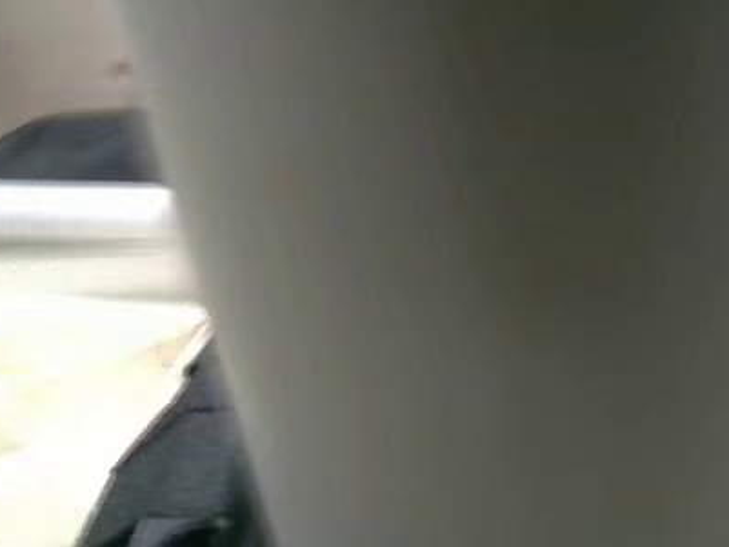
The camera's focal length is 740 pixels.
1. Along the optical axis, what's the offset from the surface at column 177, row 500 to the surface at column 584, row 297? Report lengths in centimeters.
-2.0 cm
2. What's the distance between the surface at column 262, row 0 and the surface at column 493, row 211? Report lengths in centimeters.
1.8 cm
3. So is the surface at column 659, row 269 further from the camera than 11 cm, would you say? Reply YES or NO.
NO
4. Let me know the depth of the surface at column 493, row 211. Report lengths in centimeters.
4.3 cm
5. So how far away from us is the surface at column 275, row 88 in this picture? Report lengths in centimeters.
4.3 cm
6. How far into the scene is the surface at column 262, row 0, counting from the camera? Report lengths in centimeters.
4.1 cm
